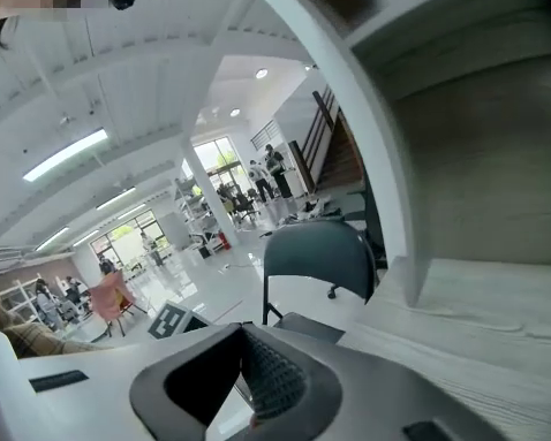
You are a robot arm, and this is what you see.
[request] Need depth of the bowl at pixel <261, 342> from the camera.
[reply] not visible
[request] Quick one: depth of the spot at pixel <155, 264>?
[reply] 3.79 m
